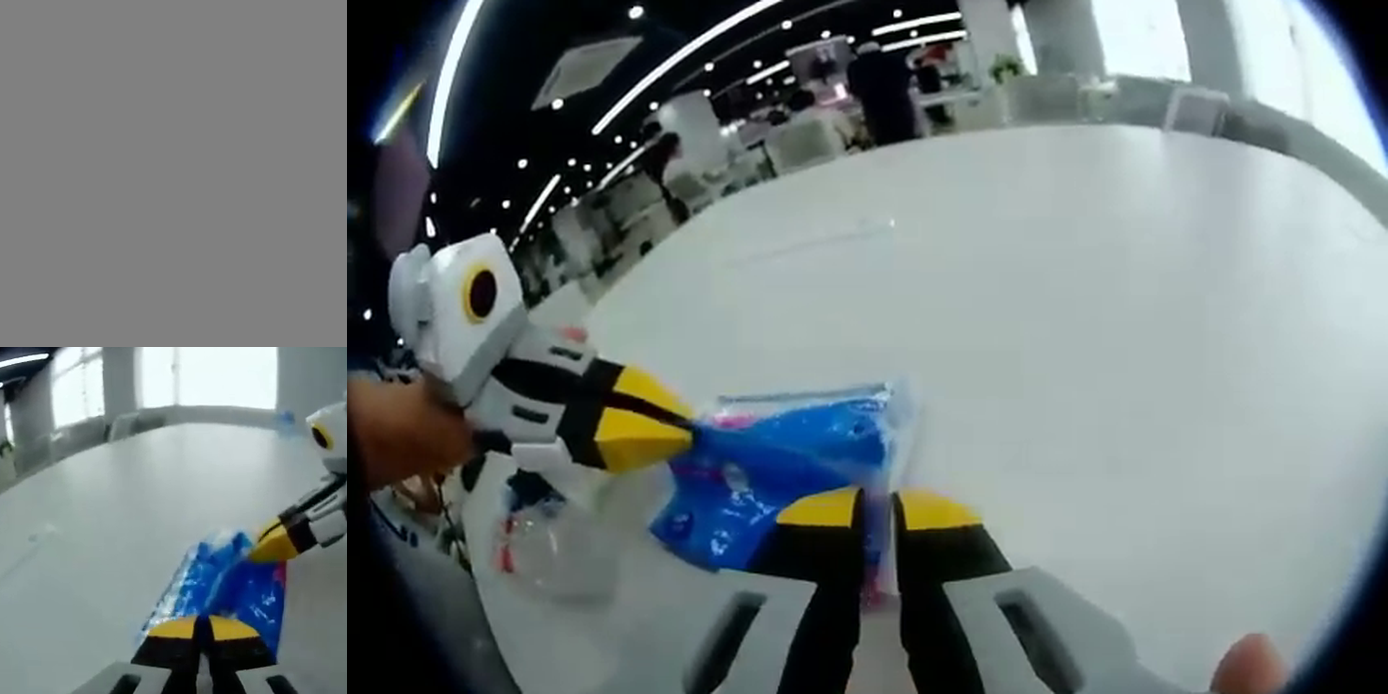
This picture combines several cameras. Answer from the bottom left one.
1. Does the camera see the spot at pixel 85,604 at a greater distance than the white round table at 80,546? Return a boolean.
false
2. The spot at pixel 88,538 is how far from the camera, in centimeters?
27.1 centimeters or so.
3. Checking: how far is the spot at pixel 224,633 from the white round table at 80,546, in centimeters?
~22.9 centimeters
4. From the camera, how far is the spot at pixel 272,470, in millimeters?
458 millimeters or so.
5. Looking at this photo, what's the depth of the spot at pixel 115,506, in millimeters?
I'd say 345 millimeters.
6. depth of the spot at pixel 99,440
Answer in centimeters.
221.0 centimeters or so.
